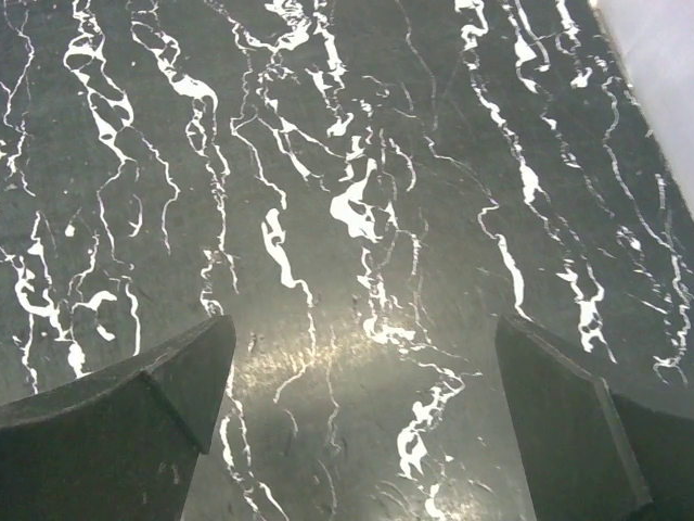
How far from the camera would you say the spot at x=51, y=127 is? Give it in cm.
31.0 centimeters
Straight-line distance, the spot at x=419, y=448 to the spot at x=614, y=464? Give it in cm.
20.9 centimeters
Tell me if the spot at x=425, y=426 is farther away than the spot at x=338, y=117. Reply YES or NO.
NO
How far does the spot at x=419, y=448 lie from the point of view of this shot? Give it in cm.
27.1 centimeters
For this image, determine the depth of the spot at x=622, y=393. Give it in cm.
7.7 centimeters
Is the spot at x=47, y=122 in front of the spot at x=614, y=464, as seen from the camera? Reply YES or NO.
NO
